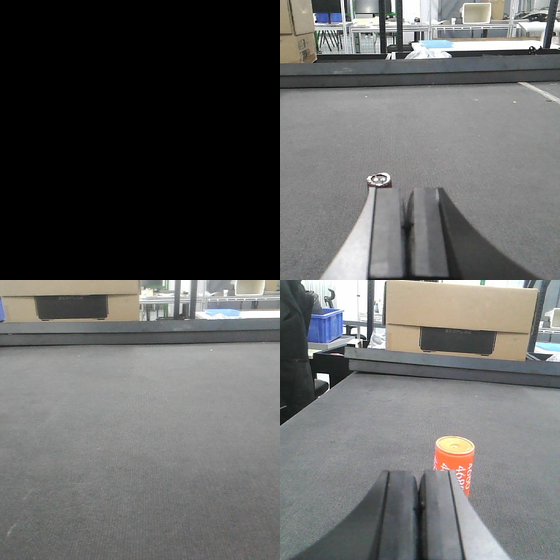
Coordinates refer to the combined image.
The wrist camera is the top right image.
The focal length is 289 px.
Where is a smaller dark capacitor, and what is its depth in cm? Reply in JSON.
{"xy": [378, 180], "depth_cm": 39.2}
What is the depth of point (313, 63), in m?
0.914
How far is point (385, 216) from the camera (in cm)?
9.5
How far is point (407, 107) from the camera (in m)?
0.759
